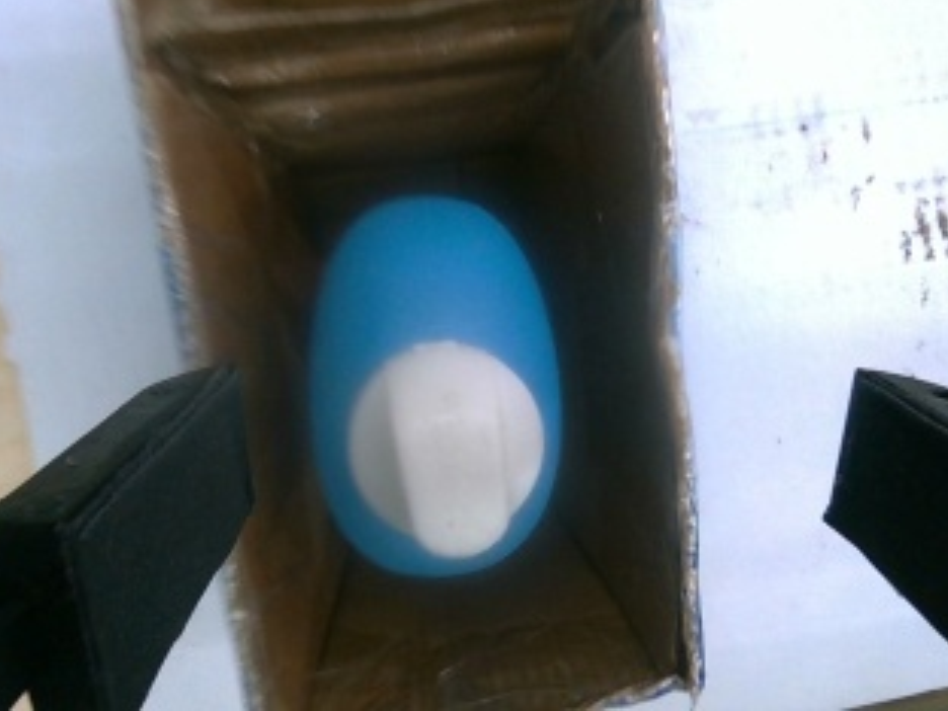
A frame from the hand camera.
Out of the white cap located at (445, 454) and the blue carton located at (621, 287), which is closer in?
the white cap

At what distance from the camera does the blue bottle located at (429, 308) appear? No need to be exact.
12 centimeters

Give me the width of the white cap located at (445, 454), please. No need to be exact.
3 centimeters

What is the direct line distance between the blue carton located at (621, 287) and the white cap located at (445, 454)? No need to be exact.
7 centimeters

